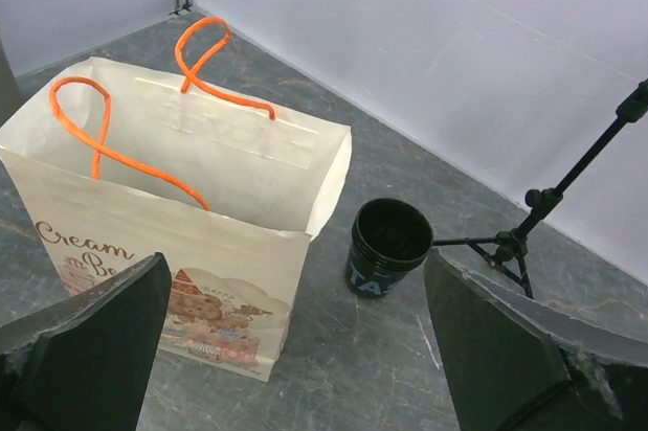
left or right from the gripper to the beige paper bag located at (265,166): left
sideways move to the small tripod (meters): right by 0.312
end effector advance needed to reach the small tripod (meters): 0.253
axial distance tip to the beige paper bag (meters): 0.200
